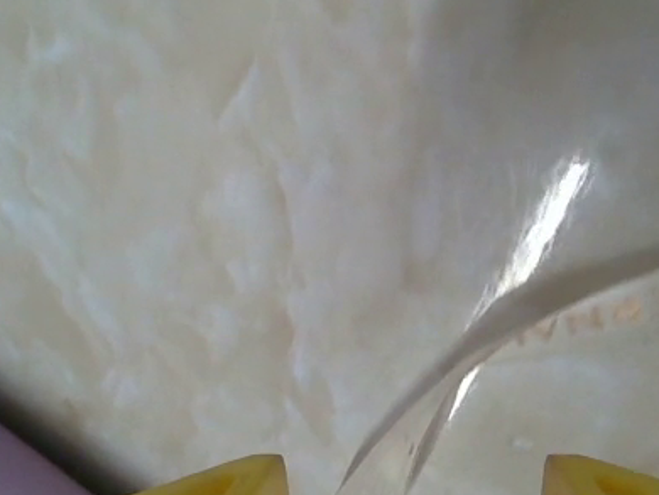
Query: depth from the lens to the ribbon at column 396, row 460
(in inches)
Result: 8.4 inches.
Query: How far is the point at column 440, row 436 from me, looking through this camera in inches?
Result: 7.9 inches.
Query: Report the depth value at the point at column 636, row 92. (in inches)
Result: 5.3 inches.
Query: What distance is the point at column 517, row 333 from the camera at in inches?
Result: 6.8 inches.
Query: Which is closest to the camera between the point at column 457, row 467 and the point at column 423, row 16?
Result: The point at column 423, row 16.
